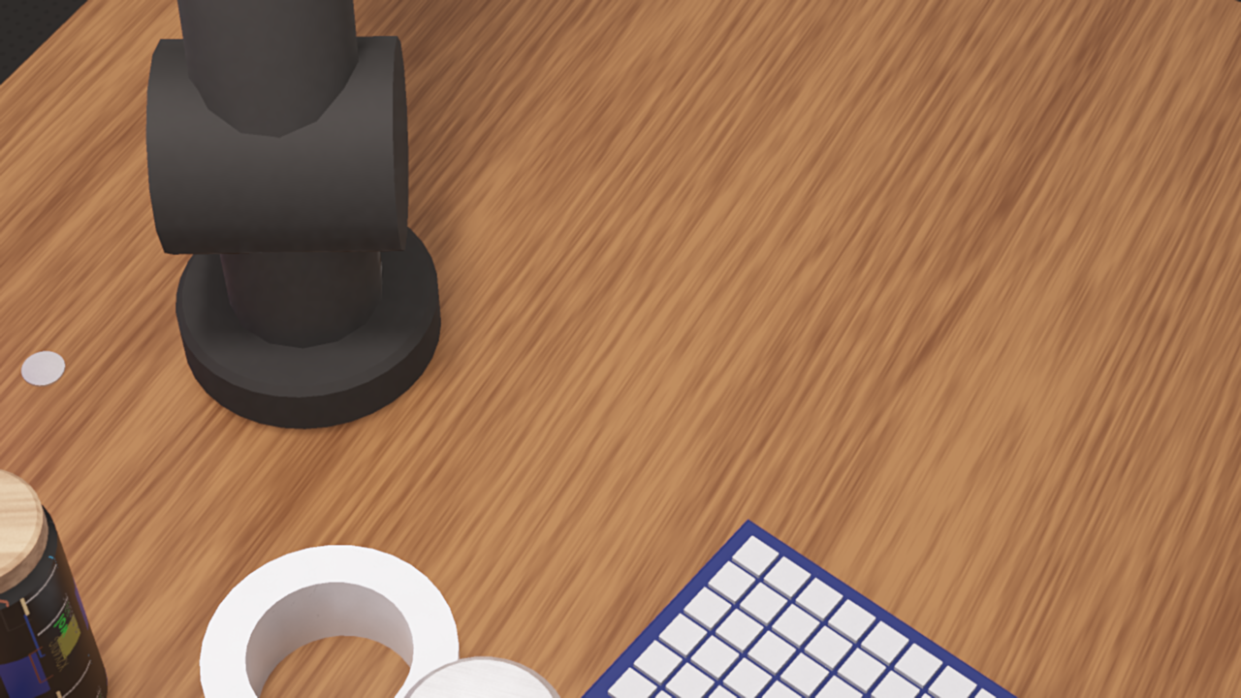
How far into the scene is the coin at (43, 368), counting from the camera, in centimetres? 112.8cm
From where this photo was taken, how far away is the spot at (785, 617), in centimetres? 102.2cm
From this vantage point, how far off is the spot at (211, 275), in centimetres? 112.6cm
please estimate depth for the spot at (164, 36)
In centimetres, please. 128.8cm
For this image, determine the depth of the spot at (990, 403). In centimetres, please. 112.3cm
